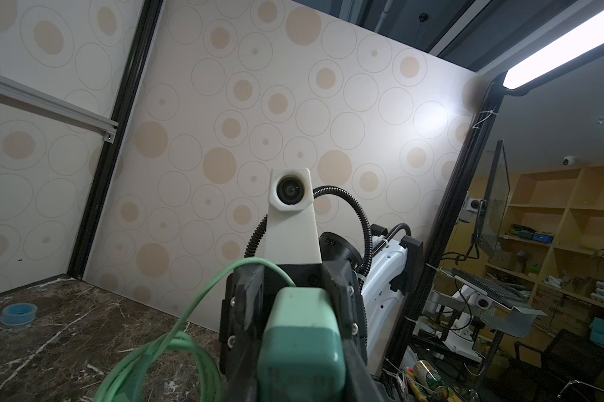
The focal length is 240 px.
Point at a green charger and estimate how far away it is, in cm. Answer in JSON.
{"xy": [300, 365], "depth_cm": 7.1}
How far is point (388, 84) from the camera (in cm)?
72.4
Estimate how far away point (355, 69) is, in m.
0.72
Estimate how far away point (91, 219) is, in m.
0.73
